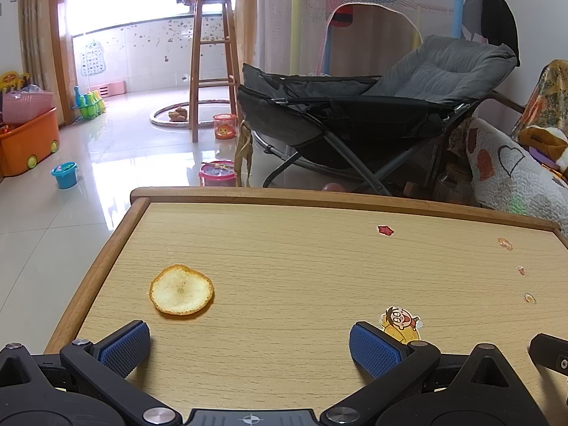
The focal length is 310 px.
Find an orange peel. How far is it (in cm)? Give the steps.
Pixel: (182, 290)
Edges: (149, 290), (214, 290)
Size in pixels = 214 - 149 = 65 px
Actual size: about 4.1 cm
Depth = focal length * actual size / size in pixels = 310 * 4.1 / 65 = 19.6 cm
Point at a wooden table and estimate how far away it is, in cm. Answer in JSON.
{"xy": [298, 254], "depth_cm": 22.4}
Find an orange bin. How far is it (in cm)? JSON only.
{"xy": [26, 144], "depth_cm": 144.3}
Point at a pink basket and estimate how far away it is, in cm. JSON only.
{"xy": [26, 107], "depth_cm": 134.0}
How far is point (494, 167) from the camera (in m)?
0.805
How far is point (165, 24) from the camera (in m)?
2.996
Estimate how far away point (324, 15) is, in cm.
101.0
